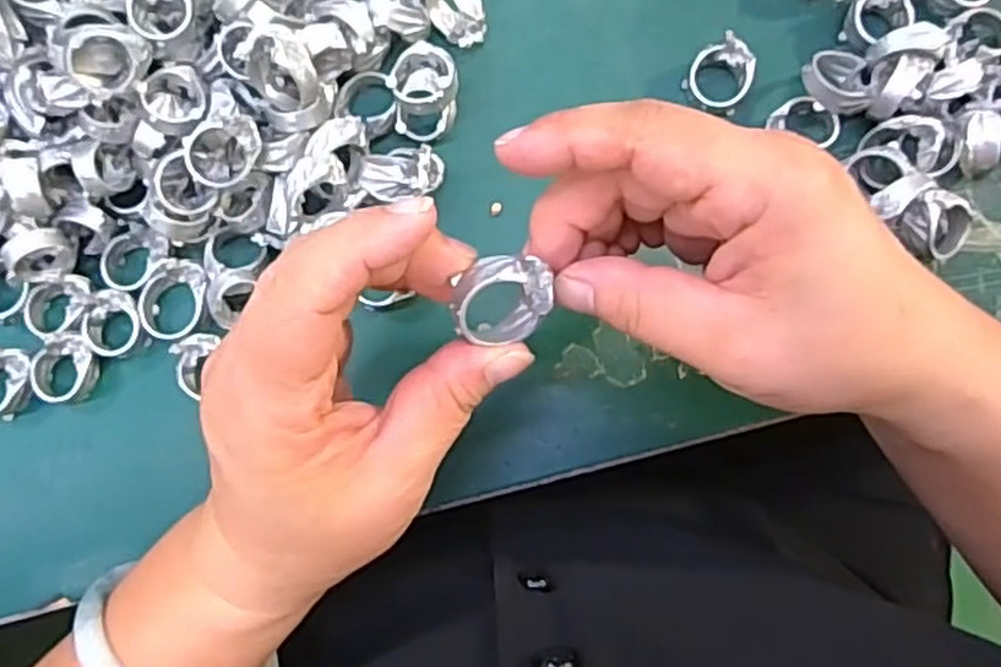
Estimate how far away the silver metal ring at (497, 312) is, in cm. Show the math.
Edges: (453, 301), (554, 300)
Real span ≈ 2.9 cm
Span in the image = √((554 − 453)² + (301 − 300)²) = 101 px
Focal length ≈ 780 px
Distance = focal length × real span / span in the image = 780 × 2.9 / 101 = 22.4 cm
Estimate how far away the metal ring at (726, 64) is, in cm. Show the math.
Edges: (747, 44), (693, 102)
Real span ≈ 3.2 cm
Span in the image = √((747 − 693)² + (102 − 44)²) = 79 px
Distance = focal length × real span / span in the image = 780 × 3.2 / 79 = 31.6 cm
